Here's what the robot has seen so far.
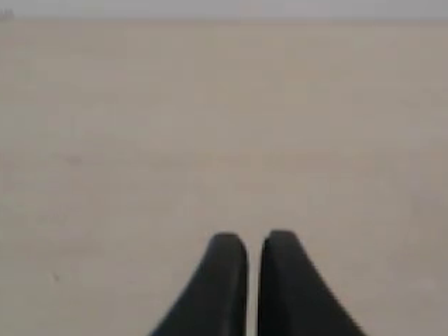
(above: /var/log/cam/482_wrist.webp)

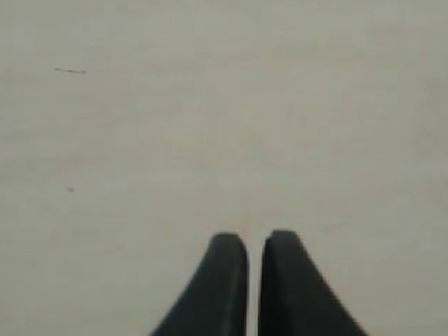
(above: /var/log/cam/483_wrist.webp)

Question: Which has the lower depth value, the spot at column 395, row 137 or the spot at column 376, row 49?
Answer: It looks like the spot at column 395, row 137 is nearer.

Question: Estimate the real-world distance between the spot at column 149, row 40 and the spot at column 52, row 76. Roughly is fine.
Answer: Looks like 73 millimeters.

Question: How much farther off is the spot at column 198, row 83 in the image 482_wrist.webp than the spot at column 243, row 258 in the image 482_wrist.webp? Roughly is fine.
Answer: The spot at column 198, row 83 in the image 482_wrist.webp is farther by 483 millimeters.

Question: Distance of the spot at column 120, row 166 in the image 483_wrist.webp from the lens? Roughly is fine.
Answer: I'd say 397 millimeters.

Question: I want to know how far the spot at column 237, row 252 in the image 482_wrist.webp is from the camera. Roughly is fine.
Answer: Roughly 112 millimeters from the viewpoint.

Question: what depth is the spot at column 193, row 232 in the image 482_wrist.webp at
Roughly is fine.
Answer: 429 millimeters.

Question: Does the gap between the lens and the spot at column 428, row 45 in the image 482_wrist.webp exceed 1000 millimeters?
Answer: no

